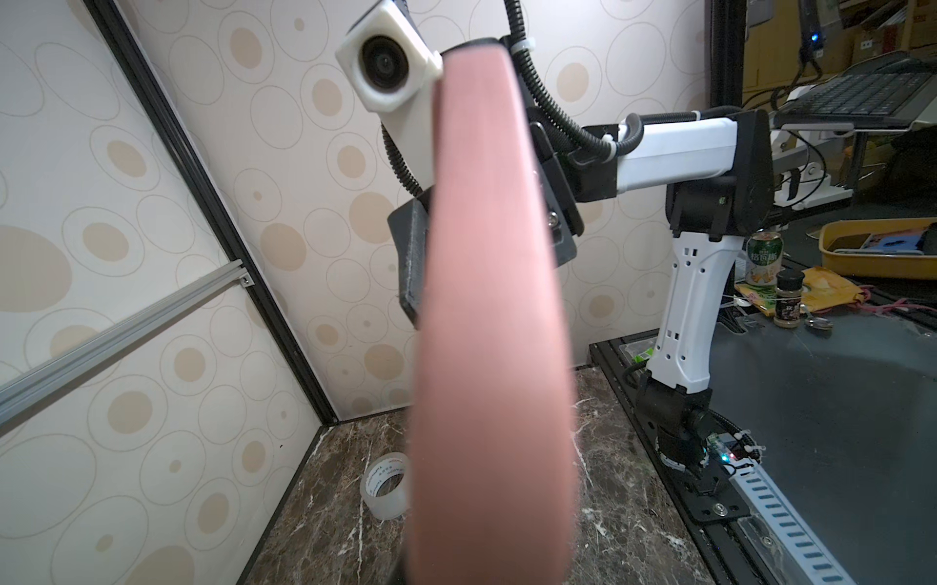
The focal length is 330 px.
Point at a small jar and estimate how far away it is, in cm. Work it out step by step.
Pixel: (788, 277)
Endpoints: (786, 327), (791, 269)
Size in the image = √((791 − 786)² + (327 − 269)²) = 58 px
Actual size ≈ 11.7 cm
Distance = focal length × actual size / size in the image = 330 × 11.7 / 58 = 66.6 cm
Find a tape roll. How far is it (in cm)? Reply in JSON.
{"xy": [388, 504], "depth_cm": 56.7}
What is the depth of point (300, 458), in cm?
79.9
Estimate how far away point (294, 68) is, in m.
0.611
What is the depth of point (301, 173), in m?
0.683
